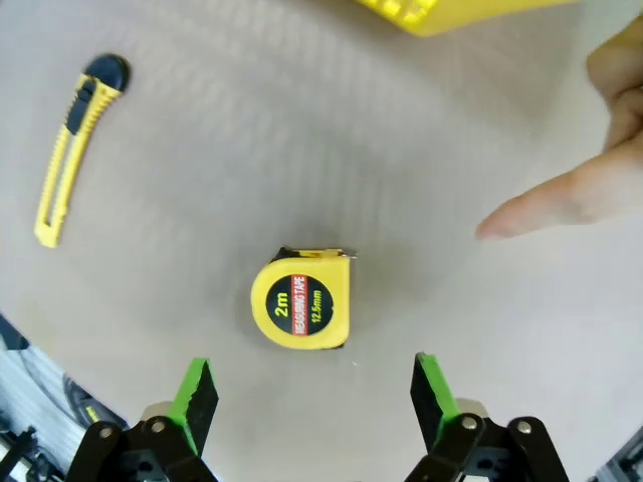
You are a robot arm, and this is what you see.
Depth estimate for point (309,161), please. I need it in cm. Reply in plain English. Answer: Along the camera's viewing axis, point (309,161) is 20.5 centimetres out.
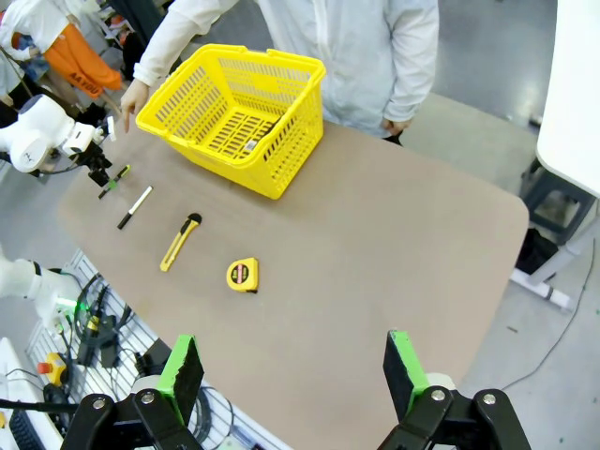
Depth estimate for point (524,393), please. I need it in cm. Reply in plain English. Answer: Along the camera's viewing axis, point (524,393) is 110.4 centimetres out.
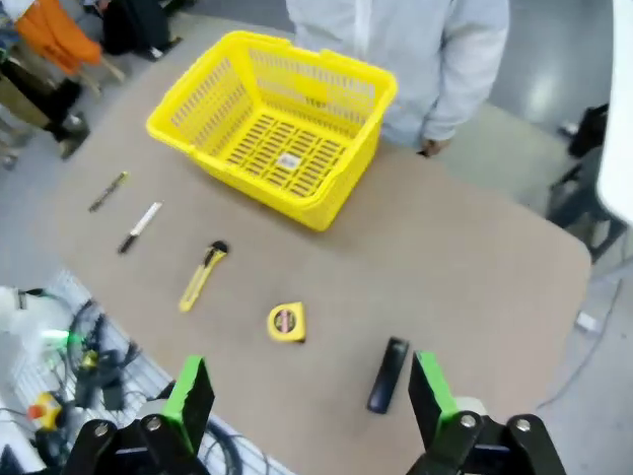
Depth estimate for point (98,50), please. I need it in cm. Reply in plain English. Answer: Along the camera's viewing axis, point (98,50) is 201.0 centimetres out.
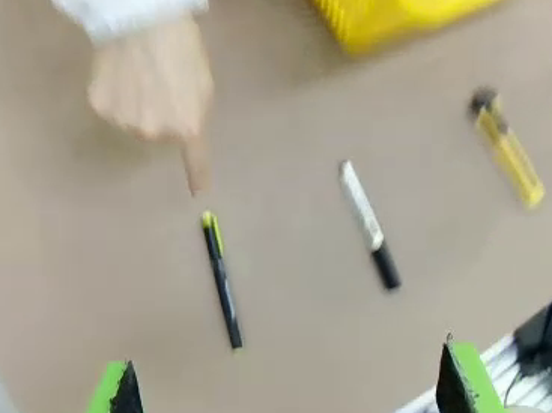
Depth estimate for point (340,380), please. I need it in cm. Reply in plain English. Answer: Along the camera's viewing axis, point (340,380) is 52.2 centimetres out.
